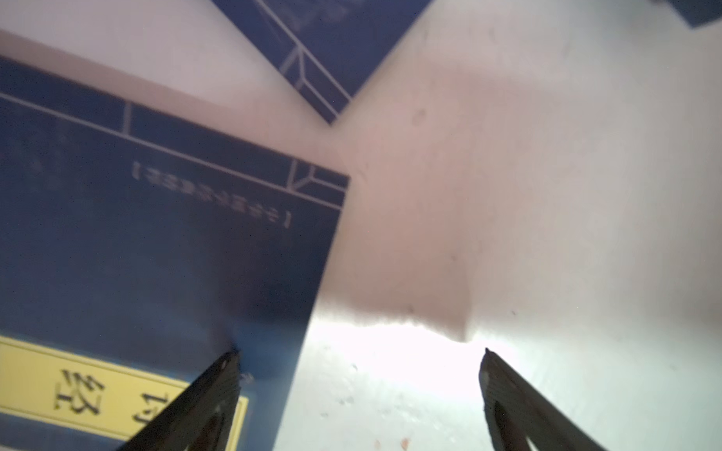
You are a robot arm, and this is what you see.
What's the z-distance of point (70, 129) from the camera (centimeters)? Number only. 8
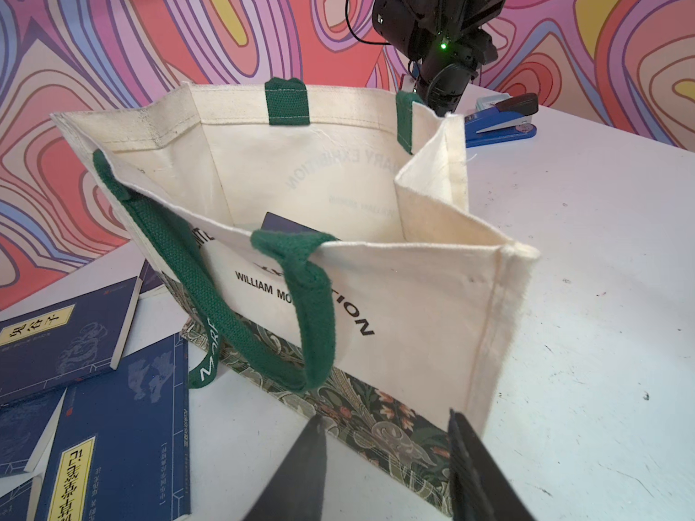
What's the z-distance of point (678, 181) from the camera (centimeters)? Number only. 36
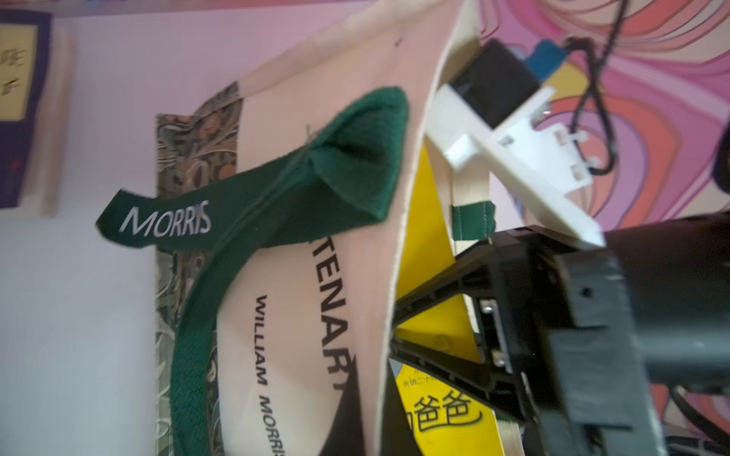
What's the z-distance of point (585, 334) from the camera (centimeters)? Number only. 8
